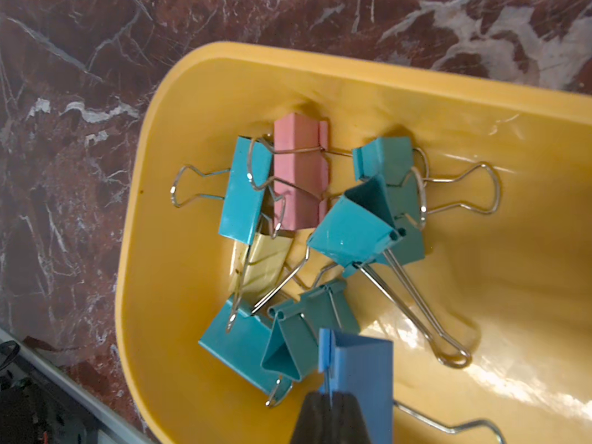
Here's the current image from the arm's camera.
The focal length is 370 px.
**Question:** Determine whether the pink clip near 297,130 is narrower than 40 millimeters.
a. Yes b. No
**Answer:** a

